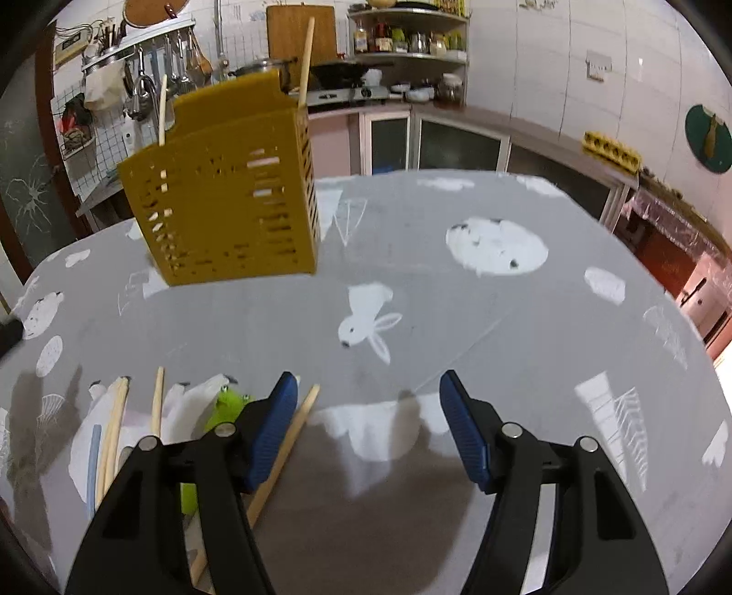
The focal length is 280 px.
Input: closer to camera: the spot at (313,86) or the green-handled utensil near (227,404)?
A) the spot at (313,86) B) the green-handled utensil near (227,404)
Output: B) the green-handled utensil near (227,404)
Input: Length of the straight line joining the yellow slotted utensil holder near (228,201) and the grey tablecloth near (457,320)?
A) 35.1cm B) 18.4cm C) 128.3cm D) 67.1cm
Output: B) 18.4cm
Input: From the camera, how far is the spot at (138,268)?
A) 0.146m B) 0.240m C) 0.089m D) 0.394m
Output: B) 0.240m
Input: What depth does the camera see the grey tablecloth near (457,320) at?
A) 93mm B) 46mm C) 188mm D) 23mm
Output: C) 188mm
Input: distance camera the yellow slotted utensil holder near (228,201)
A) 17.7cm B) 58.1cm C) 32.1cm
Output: A) 17.7cm
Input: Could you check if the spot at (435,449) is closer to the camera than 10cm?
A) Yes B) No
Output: B) No
